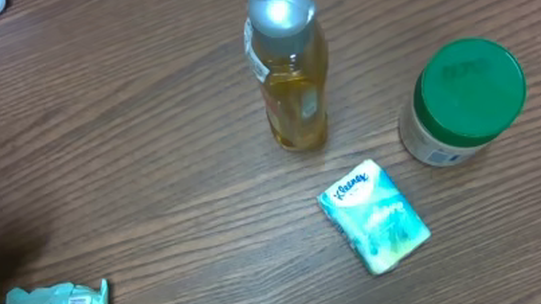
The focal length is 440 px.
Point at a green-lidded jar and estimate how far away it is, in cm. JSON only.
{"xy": [466, 104], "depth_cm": 26.9}
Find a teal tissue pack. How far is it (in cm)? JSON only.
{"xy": [367, 207], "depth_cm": 32.1}
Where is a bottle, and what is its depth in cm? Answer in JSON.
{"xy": [283, 36], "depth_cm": 20.4}
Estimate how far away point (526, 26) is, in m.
0.360
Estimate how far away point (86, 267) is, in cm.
35.6
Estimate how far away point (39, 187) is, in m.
0.365
